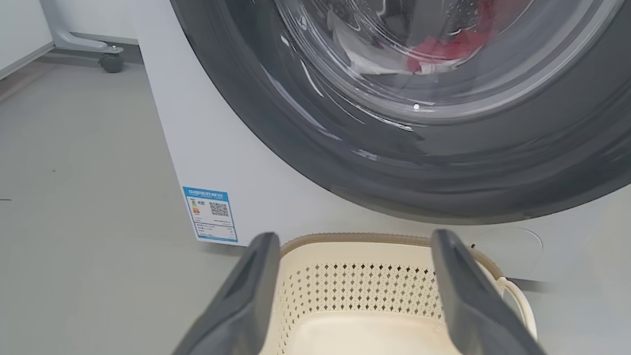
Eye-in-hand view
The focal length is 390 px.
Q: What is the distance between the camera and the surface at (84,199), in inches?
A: 25.3 inches
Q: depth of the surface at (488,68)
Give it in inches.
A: 14.9 inches
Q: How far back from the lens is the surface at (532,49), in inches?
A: 13.9 inches
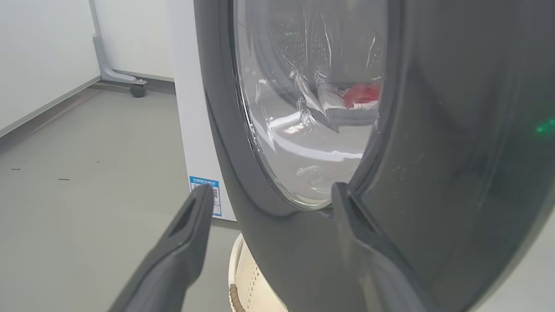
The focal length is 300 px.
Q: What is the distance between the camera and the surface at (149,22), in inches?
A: 38.2 inches
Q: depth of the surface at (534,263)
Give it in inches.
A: 28.4 inches
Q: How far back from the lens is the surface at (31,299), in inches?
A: 18.0 inches
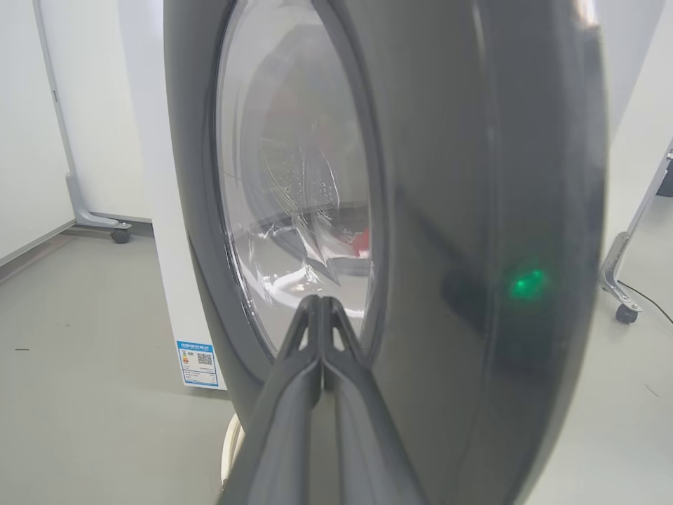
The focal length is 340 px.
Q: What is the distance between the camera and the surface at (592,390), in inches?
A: 30.6 inches
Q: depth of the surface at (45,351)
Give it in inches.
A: 23.0 inches
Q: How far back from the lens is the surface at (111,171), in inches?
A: 38.0 inches
